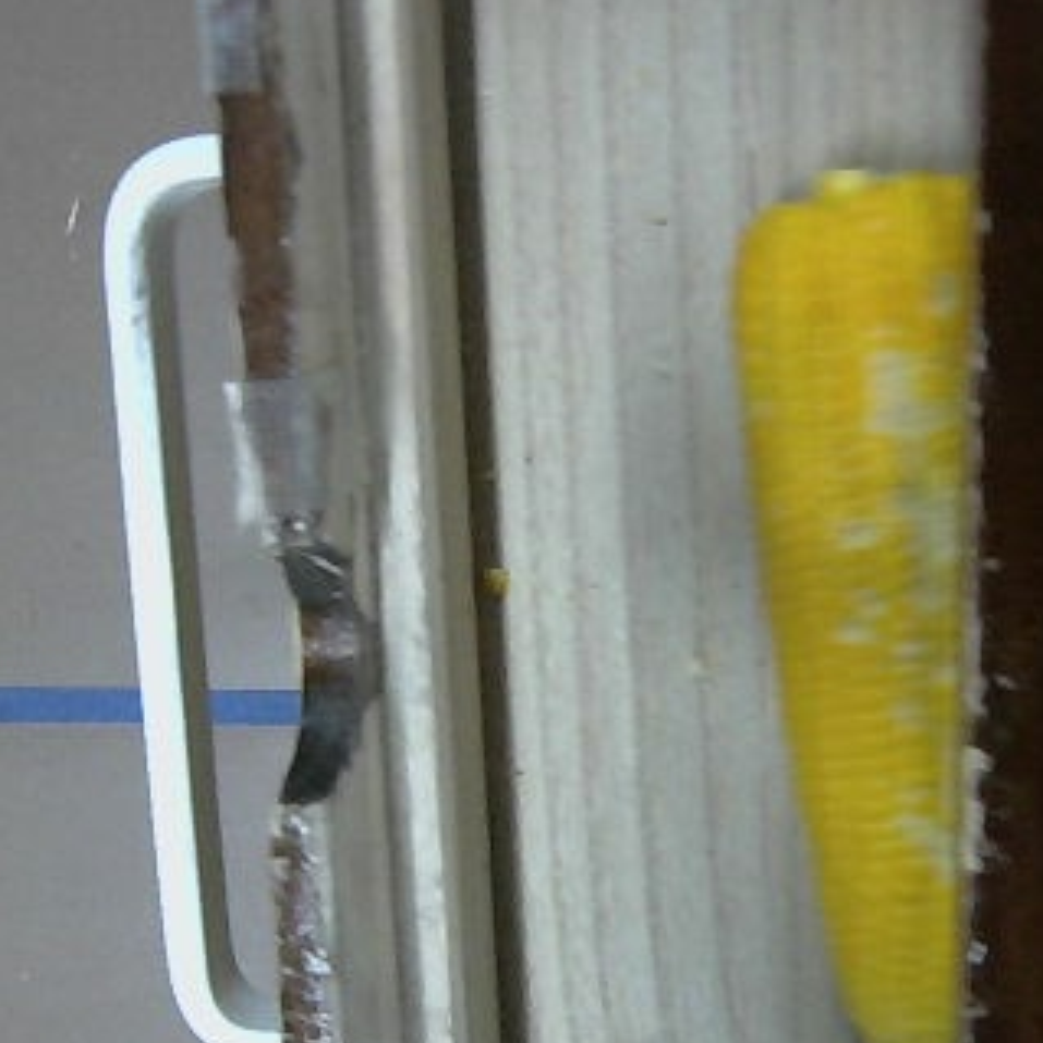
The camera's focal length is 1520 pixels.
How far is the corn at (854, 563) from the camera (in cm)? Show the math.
Real size ≈ 16.0 cm
Edges: (854, 174), (854, 1021)
Apparent size = 1021 − 174 = 847 px
Depth = focal length × real size ÷ apparent size = 1520 × 16.0 ÷ 847 = 28.7 cm
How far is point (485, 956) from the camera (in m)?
0.292
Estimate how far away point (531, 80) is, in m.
0.281
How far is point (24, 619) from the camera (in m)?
0.419
